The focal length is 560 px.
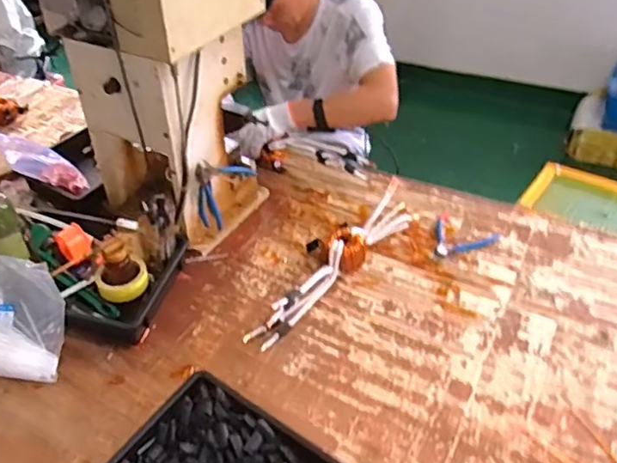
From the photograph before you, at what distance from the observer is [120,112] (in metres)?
1.095

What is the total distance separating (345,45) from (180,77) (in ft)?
1.870

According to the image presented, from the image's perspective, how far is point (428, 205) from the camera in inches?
48.80

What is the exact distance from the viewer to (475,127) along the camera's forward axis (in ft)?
8.688

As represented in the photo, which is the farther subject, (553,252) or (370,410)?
(553,252)

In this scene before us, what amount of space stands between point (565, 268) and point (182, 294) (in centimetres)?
70.8

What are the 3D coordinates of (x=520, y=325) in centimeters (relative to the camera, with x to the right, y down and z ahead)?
(34.5, 15.4, 100.9)

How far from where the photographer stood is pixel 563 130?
265.7 centimetres

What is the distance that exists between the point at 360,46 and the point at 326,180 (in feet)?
1.069

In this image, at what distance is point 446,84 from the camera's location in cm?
263.5

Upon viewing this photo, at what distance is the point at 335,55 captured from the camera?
1392 millimetres

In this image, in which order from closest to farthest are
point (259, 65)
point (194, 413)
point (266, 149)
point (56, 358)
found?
point (194, 413)
point (56, 358)
point (266, 149)
point (259, 65)

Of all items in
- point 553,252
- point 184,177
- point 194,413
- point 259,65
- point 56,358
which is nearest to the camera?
point 194,413

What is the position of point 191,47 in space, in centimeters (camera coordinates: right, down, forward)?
(-19.4, -30.4, 88.3)

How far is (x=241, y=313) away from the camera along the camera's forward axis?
1.024m

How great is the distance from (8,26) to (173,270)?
145.6cm

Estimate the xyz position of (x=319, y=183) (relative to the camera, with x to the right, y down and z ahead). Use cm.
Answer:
(2.0, -11.5, 132.2)

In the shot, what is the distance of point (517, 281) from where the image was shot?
1087 mm

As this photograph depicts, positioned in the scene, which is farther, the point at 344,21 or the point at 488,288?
the point at 344,21

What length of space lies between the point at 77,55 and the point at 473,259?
84.1cm

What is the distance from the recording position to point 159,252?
103.1 centimetres

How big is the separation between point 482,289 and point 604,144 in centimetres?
167.8

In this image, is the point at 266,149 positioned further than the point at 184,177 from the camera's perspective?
Yes
